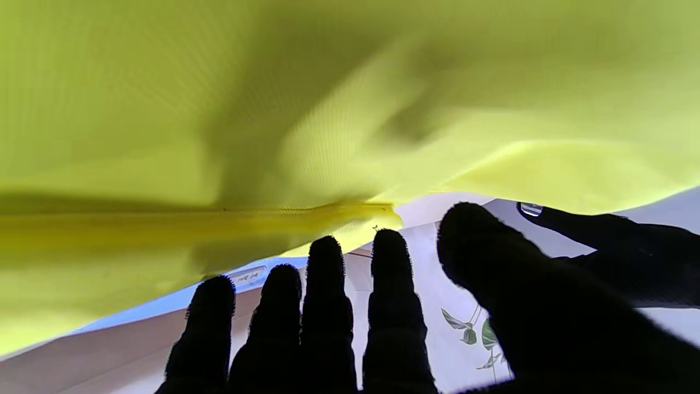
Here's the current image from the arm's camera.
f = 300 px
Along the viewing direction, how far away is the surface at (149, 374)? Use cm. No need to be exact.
41
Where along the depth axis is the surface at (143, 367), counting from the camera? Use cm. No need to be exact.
41
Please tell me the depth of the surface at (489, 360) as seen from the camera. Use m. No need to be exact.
0.79
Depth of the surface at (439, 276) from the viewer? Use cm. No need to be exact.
87
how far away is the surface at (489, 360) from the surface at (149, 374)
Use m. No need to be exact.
0.79
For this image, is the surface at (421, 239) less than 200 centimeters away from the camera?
Yes
